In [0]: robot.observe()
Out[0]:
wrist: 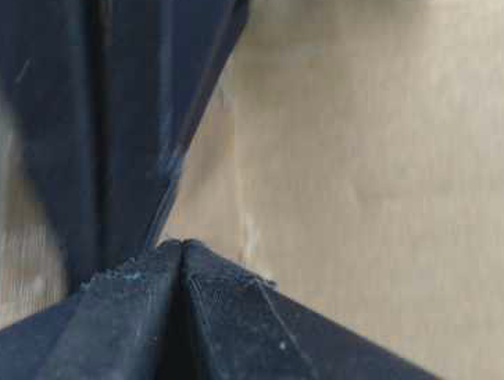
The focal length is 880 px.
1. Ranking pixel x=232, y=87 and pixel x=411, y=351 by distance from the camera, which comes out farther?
pixel x=232, y=87
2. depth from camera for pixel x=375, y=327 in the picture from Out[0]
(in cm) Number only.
16.6
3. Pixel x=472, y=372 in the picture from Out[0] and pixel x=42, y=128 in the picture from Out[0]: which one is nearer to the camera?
pixel x=42, y=128 in the picture from Out[0]
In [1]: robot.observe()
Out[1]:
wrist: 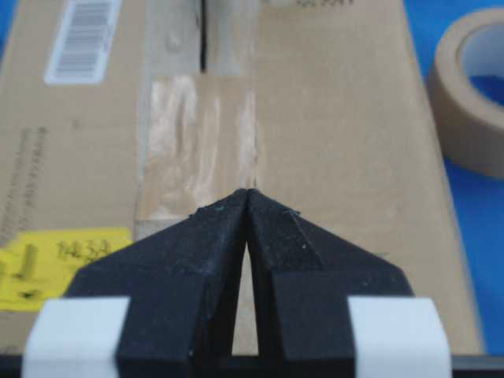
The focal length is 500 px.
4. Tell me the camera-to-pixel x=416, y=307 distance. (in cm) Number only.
6.5
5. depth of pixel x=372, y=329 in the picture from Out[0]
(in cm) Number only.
16.6
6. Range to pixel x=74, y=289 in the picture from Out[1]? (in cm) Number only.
6.8
